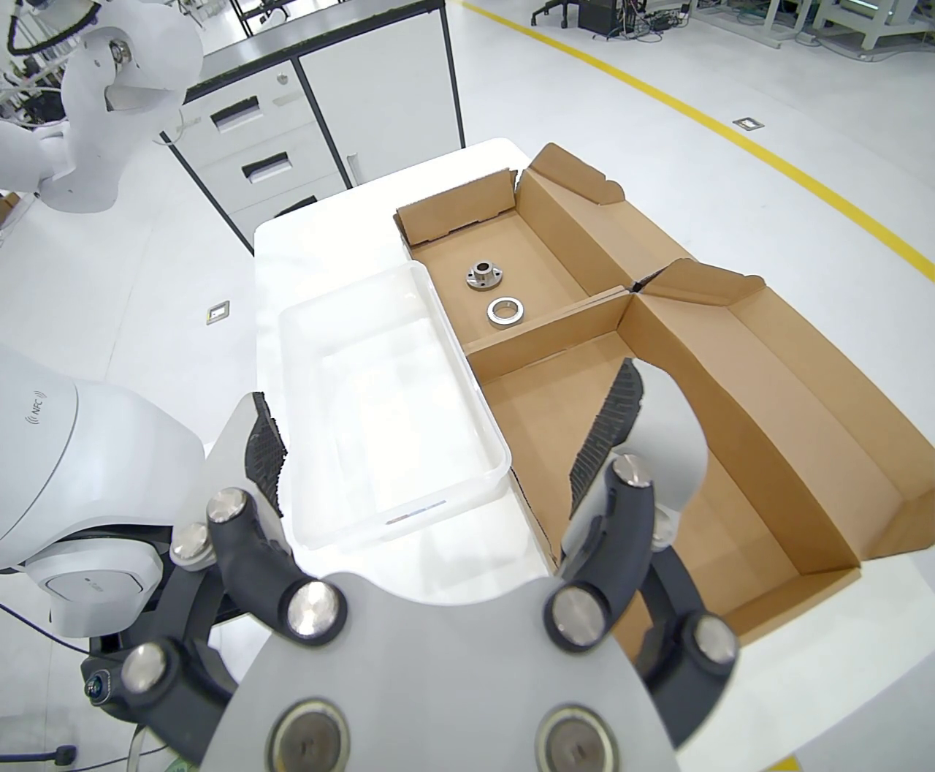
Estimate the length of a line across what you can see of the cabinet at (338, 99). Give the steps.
True span ≈ 74.4 cm
Edge pixels: (188, 171), (449, 46)
Span in the image = √((449 - 188)² + (171 - 46)²) = 289 px
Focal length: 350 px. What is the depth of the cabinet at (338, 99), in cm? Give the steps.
Distance from the camera = focal length × true span / span in the image = 350 × 74.4 / 289 = 90.1 cm
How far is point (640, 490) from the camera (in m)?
0.07
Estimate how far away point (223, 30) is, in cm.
353.9
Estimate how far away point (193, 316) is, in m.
1.68
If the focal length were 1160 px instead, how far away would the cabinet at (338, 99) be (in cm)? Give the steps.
Distance from the camera = focal length × true span / span in the image = 1160 × 74.4 / 289 = 298.6 cm
